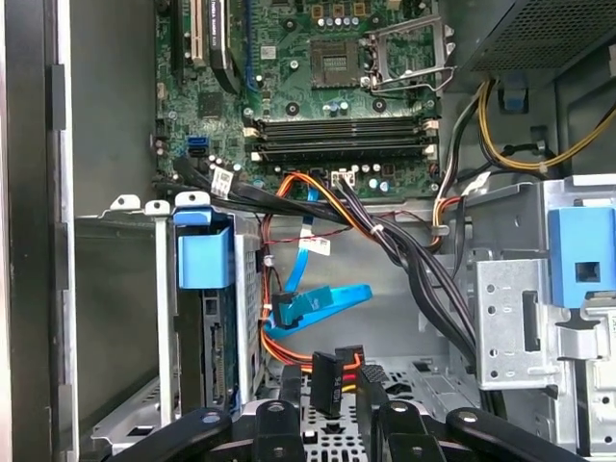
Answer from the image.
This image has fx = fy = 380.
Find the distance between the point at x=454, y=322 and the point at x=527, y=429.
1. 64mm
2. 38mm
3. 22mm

1

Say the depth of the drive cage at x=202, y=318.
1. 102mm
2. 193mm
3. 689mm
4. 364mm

2

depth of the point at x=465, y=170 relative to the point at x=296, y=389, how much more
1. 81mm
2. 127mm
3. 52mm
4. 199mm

4

